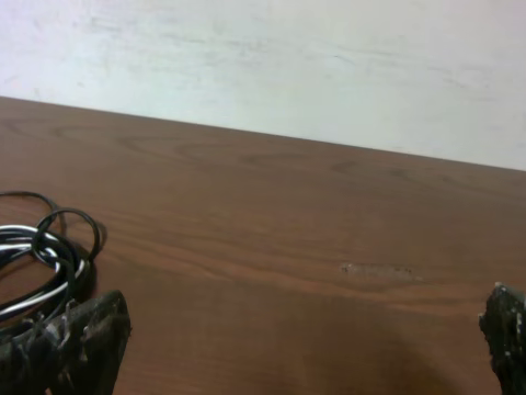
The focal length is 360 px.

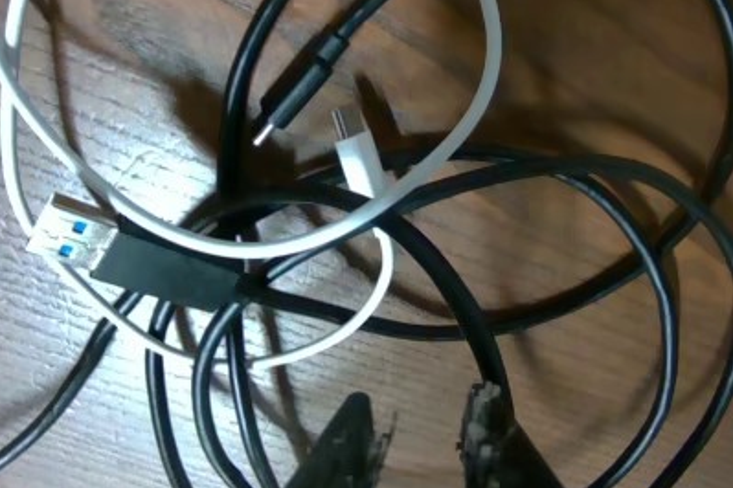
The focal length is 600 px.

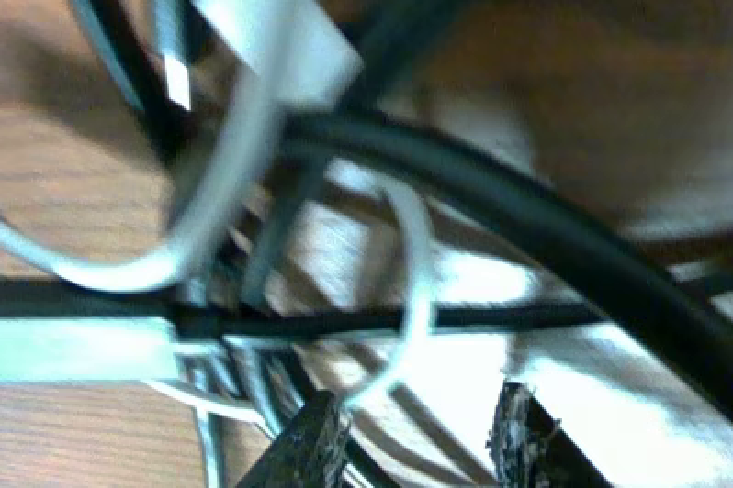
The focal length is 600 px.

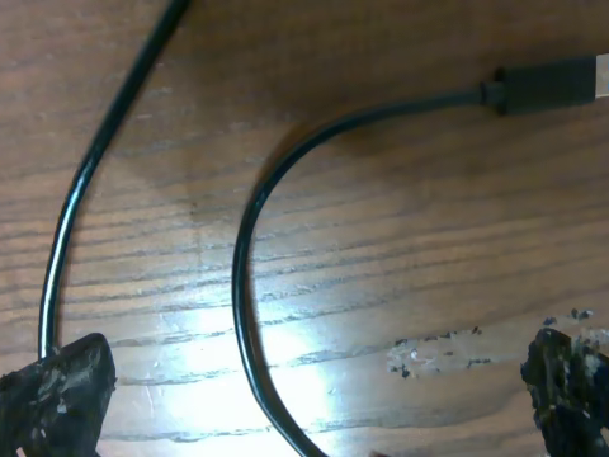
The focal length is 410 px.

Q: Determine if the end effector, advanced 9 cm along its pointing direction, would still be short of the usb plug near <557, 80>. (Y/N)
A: N
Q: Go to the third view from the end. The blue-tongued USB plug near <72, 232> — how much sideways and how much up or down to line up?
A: left by 7.4 cm; up by 1.7 cm
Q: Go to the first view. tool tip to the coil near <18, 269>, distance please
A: 33.0 cm
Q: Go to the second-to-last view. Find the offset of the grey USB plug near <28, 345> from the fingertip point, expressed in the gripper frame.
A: left by 6.4 cm; up by 1.2 cm; forward by 1.1 cm
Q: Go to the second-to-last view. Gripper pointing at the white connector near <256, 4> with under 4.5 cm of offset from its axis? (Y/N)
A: N
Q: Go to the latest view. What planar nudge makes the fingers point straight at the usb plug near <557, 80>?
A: right by 7.3 cm; up by 6.0 cm
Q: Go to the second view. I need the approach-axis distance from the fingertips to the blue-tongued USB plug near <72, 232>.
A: 4.7 cm
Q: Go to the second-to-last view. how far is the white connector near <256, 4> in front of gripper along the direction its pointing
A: 0.6 cm
